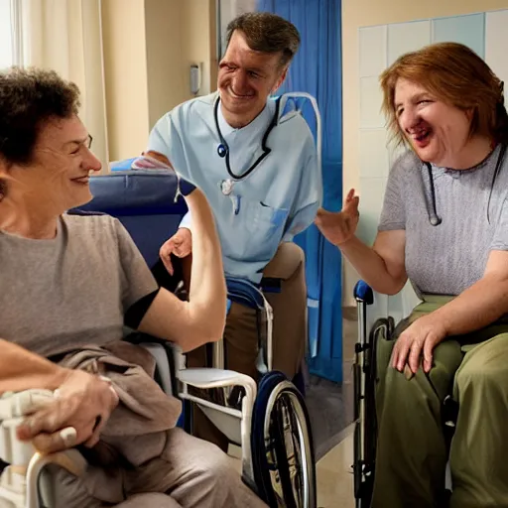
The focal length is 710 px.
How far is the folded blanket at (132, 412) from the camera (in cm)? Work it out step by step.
Opposite edges: (93, 345), (158, 456)
True size ≈ 19.4 cm
Size in the image = √((158 - 93)² + (456 - 345)²) = 129 px
Depth = focal length × true size / size in the image = 710 × 19.4 / 129 = 106.8 cm
